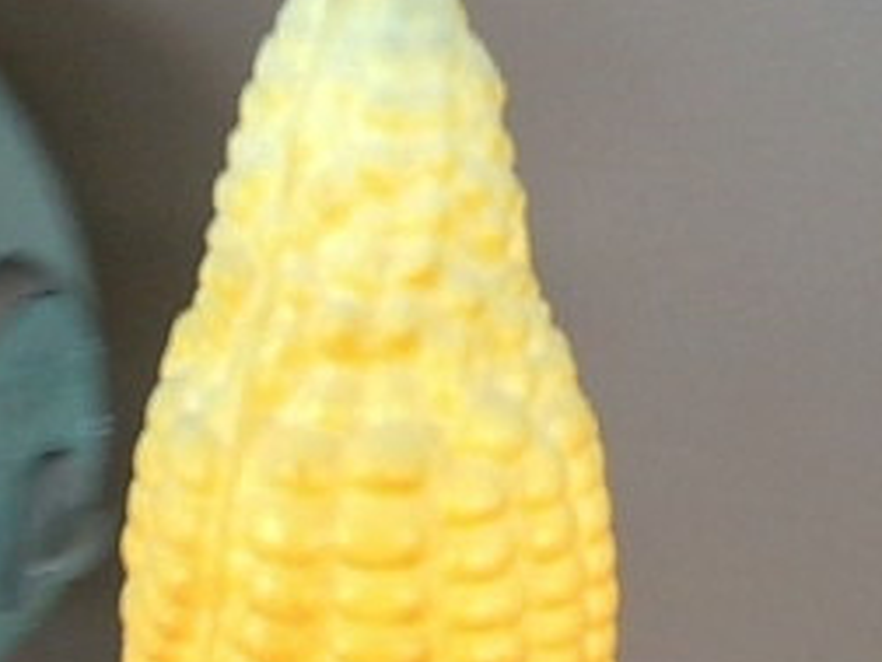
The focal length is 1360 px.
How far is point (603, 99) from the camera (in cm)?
36.1
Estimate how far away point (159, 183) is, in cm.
38.0
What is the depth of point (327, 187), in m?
0.10
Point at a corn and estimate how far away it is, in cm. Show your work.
Position in the image: (369, 534)
Opposite edges: (127, 572), (614, 572)
Size in pixels = 614 - 127 = 487 px
Real size ≈ 3.7 cm
Depth = focal length × real size / size in pixels = 1360 × 3.7 / 487 = 10.3 cm
